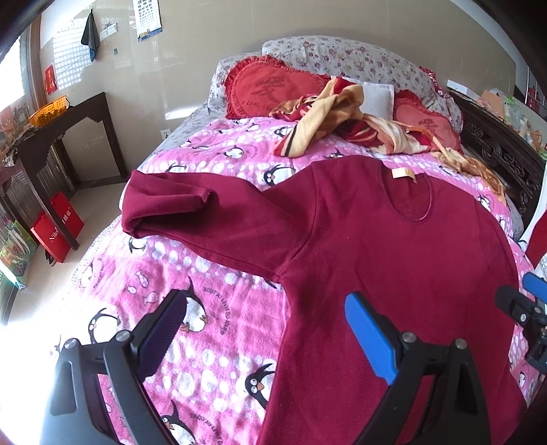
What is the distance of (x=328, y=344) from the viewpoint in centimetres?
17.3

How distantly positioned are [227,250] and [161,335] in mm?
151

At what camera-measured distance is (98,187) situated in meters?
1.420

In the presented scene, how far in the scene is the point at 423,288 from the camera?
0.200 m

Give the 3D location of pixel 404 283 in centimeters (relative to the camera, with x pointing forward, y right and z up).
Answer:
(20.7, 17.0, -6.0)

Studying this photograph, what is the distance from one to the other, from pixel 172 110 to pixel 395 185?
1.384m

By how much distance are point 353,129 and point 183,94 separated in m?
1.184

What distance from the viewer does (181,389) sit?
14.7cm

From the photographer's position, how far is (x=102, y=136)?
1172 mm

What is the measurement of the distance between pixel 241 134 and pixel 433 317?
485mm

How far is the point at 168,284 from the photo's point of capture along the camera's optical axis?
8.41 inches

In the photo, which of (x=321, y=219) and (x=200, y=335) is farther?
(x=321, y=219)

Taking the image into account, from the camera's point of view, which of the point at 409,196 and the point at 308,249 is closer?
the point at 308,249

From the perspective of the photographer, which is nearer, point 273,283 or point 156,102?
point 273,283

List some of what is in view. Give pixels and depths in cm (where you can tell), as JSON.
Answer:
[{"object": "dark wooden counter", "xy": [67, 124]}, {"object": "orange plastic basket", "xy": [48, 110]}, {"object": "crumpled yellow-and-red patterned blanket", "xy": [328, 116], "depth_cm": 32.9}, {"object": "floral pillow", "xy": [342, 58]}, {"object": "small white pillow", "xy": [376, 98], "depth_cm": 61.7}]

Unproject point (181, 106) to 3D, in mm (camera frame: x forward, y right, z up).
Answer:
(1096, -537, 828)

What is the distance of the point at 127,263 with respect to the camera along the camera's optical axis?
22.5 cm

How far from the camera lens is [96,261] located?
0.235 m
